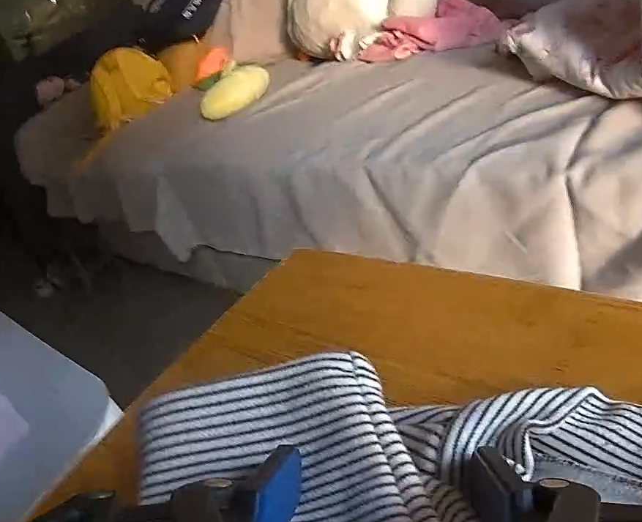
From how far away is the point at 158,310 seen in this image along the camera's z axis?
1.418 metres

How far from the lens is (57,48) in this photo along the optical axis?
2.031 metres

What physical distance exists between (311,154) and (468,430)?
671 millimetres

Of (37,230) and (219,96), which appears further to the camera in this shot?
(37,230)

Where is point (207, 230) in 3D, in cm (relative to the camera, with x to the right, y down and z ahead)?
(-24.0, -6.6, 113.3)

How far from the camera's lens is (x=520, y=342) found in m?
0.204

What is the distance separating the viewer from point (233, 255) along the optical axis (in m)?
1.129

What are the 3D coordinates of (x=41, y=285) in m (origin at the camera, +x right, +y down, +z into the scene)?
(-1.102, 0.067, 1.937)

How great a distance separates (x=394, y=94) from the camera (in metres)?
0.784

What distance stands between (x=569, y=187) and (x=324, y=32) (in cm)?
86.6

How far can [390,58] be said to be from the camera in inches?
37.37

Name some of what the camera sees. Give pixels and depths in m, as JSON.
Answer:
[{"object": "striped garment", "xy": [375, 478], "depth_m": 0.134}, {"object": "white low table", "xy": [9, 405], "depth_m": 0.588}]

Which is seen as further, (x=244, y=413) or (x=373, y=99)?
(x=373, y=99)

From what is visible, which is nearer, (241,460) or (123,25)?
(241,460)

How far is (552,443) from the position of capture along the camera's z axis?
0.443 feet

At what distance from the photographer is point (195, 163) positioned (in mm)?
1025

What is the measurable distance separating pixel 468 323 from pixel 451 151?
0.413 metres

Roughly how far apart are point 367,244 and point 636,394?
2.032ft
